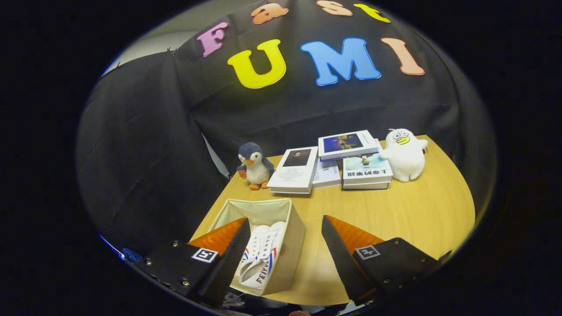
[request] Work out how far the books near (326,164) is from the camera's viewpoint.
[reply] 56.7 cm.
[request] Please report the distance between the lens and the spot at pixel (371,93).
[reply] 55.5 cm.
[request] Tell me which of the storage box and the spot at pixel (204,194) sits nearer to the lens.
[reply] The storage box.
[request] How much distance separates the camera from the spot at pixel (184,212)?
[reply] 77.7 cm.
